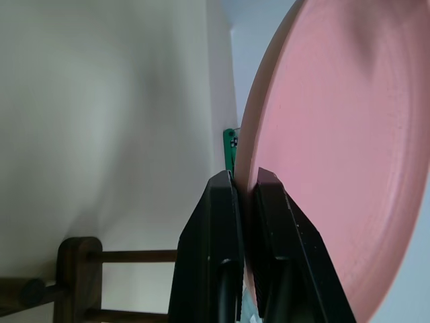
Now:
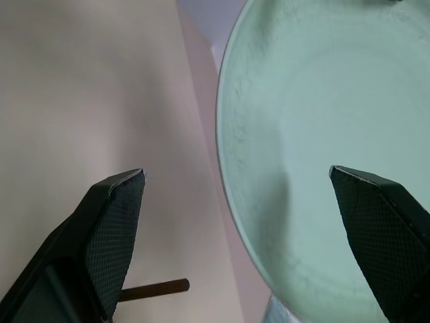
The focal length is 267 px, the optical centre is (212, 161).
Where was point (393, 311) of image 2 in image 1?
on the gripper
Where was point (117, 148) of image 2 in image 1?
[125, 111]
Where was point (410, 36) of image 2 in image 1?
out of view
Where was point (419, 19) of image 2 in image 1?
out of view
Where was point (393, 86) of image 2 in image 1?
out of view
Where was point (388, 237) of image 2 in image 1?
on the gripper
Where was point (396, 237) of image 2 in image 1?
on the gripper
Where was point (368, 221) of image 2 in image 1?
on the gripper
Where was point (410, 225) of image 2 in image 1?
on the gripper
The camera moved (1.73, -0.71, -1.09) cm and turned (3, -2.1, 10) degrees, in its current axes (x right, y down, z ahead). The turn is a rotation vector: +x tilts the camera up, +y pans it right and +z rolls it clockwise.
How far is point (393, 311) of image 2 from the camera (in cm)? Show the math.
Match in image 1: it moves with the camera, so can't triangulate
Depth by eye ≈ 6.8 cm
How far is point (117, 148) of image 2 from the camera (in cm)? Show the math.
Match in image 1: (125, 111)
Lens distortion: small
Without the rotation = (125, 111) rotated by (-3, 2.1, -10) degrees = (130, 140)
Disparity in x = 130 − 117 = 13 px
Pixels from centre = 130 − 212 = -82 px
Depth = (focal length × move right − pixels from centre × move ahead) / disparity = (267 × 1.73 − (-82) × (-1.09)) / 13 = (461.91 − 89.38) / 13 = 372.53 / 13 = 28.7 cm
